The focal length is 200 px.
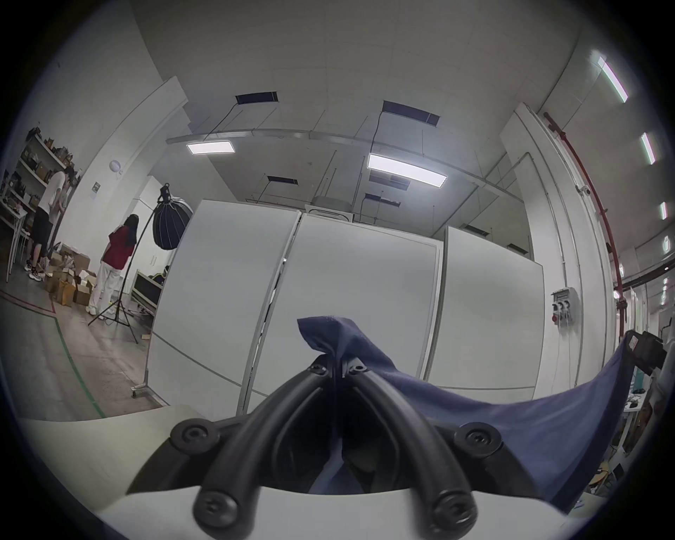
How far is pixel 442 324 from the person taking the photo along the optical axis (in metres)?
1.10

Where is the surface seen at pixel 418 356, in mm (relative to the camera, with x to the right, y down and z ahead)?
(487, 513, 1065)

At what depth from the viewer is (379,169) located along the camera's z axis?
2767 mm

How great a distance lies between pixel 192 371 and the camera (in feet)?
3.33

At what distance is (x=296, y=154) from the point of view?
5.28 m

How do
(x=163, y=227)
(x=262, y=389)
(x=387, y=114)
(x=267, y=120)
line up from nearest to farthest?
1. (x=262, y=389)
2. (x=163, y=227)
3. (x=387, y=114)
4. (x=267, y=120)

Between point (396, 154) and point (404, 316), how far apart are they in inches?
132.47

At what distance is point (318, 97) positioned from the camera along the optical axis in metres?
3.28

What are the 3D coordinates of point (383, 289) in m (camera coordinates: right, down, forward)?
(0.280, 0.111, 1.188)

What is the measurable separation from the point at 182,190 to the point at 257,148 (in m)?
3.02

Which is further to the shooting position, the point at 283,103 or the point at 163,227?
the point at 283,103

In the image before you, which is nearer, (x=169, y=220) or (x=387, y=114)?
(x=169, y=220)

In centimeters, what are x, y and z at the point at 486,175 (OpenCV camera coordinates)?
(386.3, -248.5, 385.2)

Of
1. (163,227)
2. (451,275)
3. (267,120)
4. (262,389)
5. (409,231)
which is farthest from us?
(409,231)

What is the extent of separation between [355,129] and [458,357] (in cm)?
485.5

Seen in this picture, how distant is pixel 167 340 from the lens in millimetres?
1073

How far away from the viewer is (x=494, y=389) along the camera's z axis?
3.114 feet

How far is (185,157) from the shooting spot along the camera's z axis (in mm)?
4689

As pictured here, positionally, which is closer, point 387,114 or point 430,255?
point 430,255

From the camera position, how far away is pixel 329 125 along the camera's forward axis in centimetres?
396.4

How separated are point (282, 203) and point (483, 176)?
7301mm

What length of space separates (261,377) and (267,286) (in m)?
0.56

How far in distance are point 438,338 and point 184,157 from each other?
791.6cm
